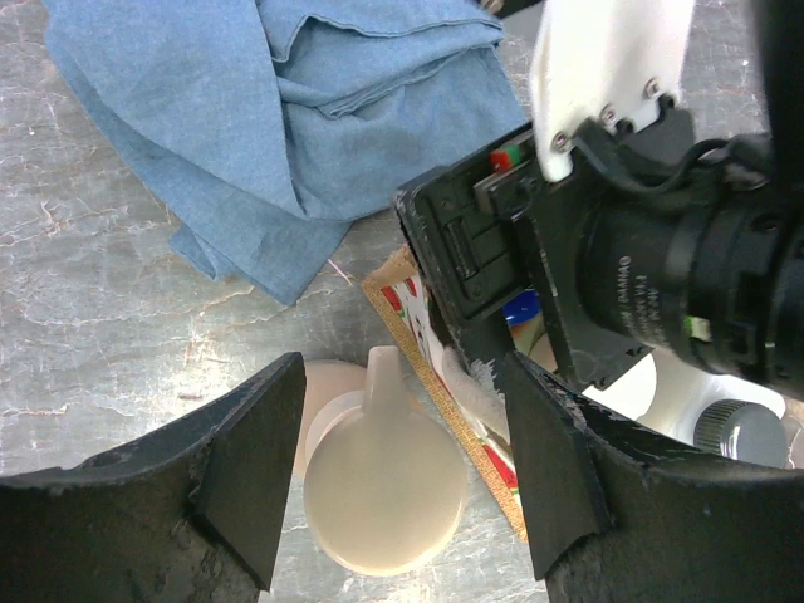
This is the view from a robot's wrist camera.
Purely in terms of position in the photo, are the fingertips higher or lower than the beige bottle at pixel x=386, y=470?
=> Higher.
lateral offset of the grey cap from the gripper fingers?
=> 13 cm to the right.
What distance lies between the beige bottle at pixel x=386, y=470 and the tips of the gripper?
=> 3 cm.
